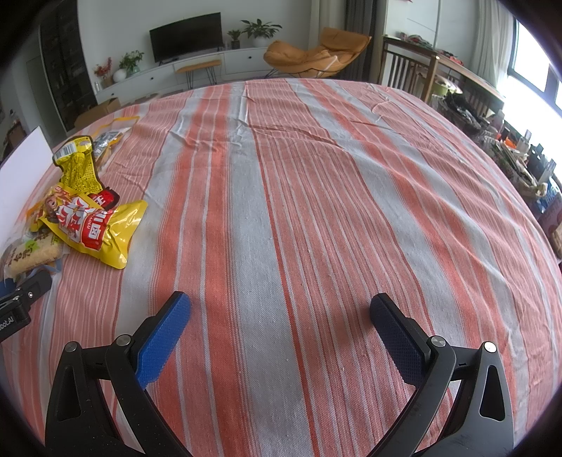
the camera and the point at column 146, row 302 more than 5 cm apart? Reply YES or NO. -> YES.
